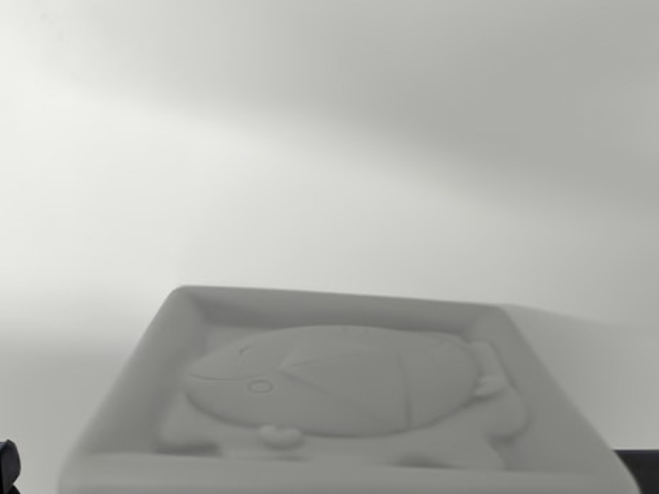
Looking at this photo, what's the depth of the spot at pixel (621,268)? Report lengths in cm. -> 11.6 centimetres
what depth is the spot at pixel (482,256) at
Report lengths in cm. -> 11.6 centimetres
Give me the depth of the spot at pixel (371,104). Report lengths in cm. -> 11.0 centimetres
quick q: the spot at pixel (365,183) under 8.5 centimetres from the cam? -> No
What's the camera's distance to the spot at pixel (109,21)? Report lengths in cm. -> 10.7 centimetres
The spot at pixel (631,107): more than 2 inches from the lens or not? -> Yes
